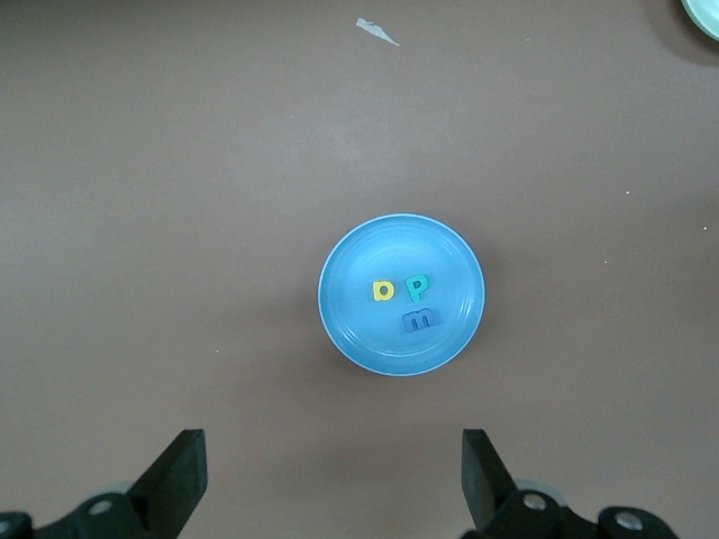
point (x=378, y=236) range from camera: 51.8cm
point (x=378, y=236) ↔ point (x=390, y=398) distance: 21.0cm
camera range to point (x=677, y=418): 56.7cm
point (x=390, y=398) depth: 56.2cm
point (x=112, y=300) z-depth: 54.1cm
